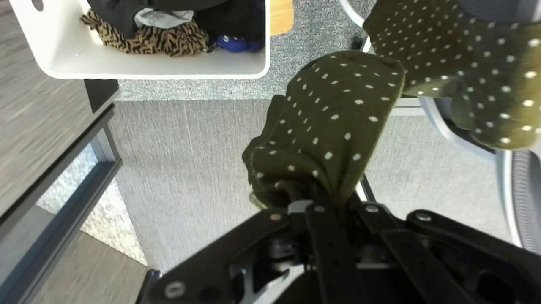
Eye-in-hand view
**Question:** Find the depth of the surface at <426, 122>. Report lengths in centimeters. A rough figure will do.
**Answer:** 160 centimeters

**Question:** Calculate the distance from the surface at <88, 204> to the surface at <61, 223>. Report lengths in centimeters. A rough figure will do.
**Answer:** 14 centimeters

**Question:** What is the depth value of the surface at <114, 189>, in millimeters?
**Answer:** 1797 millimeters

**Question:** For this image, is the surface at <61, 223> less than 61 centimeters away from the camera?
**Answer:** no

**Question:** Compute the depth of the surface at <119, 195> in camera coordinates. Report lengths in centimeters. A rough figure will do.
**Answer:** 183 centimeters

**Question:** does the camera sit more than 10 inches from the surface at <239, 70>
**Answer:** yes

